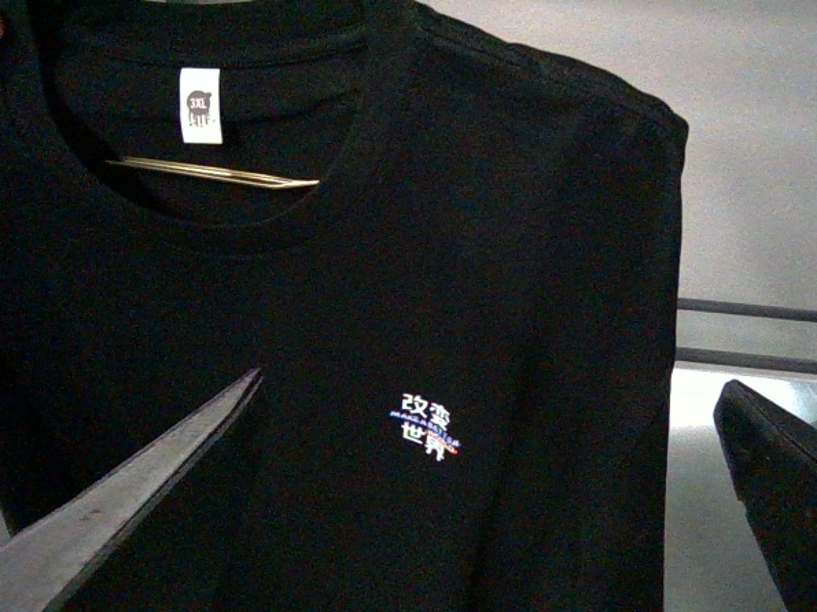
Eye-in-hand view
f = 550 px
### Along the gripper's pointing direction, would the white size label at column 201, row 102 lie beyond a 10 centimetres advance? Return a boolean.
true

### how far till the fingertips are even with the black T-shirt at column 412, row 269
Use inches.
about 6 inches

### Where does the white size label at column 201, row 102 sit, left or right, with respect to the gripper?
left

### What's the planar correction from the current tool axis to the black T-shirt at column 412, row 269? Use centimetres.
left by 2 centimetres, then down by 5 centimetres

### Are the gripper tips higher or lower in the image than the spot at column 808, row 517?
higher

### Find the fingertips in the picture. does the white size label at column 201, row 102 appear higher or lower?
higher

